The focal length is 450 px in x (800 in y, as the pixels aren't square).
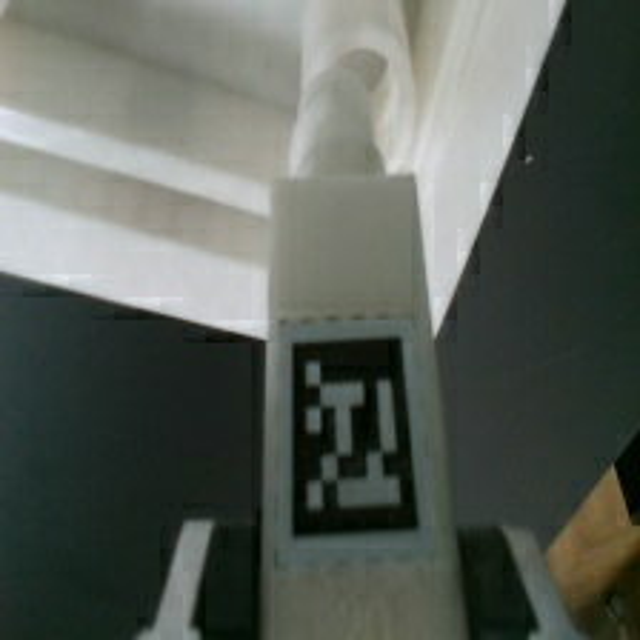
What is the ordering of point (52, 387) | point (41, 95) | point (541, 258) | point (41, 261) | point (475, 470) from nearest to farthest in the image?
point (41, 95), point (41, 261), point (541, 258), point (52, 387), point (475, 470)

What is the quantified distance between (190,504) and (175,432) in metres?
0.04

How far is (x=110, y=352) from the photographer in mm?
209

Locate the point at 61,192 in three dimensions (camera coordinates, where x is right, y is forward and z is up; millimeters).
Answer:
(-84, 145, 22)

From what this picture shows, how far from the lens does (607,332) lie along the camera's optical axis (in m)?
0.21

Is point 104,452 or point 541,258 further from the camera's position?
point 104,452

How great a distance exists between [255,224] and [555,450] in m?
0.19

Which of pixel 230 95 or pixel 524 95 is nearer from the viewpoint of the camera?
pixel 524 95

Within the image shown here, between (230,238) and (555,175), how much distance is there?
12.5 cm

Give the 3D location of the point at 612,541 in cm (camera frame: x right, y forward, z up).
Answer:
(94.3, 147.9, -41.7)

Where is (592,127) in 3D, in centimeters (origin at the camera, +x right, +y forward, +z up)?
(9.9, 16.7, 3.9)

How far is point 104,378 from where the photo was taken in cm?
21.6

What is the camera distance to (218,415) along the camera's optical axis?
0.23 metres

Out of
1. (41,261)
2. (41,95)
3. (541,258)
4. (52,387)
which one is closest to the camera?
(41,95)

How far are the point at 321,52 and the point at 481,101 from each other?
0.05 metres

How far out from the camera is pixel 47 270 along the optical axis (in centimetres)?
15.0

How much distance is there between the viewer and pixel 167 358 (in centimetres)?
21.2

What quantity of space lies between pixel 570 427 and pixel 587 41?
0.437 feet

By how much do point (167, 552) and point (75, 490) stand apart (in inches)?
2.35

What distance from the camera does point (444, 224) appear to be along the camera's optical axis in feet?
0.49

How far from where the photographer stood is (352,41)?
0.12 metres

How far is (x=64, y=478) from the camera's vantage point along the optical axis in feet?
0.82

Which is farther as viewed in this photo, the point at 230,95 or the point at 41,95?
the point at 230,95
